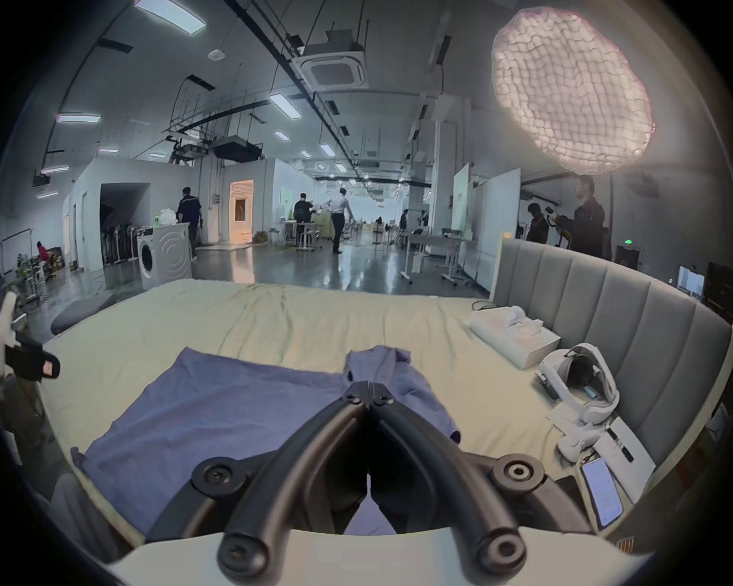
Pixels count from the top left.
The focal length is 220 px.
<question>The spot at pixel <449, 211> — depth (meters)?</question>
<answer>about 5.395 meters</answer>
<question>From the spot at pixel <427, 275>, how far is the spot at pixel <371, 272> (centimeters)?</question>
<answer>about 102.2 centimeters</answer>
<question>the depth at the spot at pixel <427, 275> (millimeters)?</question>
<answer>about 3797 millimeters</answer>
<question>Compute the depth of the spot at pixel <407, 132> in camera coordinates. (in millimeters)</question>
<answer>about 5988 millimeters</answer>
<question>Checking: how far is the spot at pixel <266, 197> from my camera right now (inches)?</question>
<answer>about 247.6 inches</answer>
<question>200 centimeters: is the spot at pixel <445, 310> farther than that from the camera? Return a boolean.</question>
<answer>false</answer>
